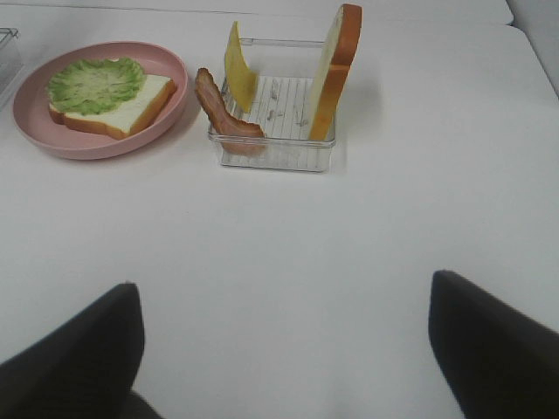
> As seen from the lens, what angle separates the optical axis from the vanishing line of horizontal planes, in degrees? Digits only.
52
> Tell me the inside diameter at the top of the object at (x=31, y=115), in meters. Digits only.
0.198
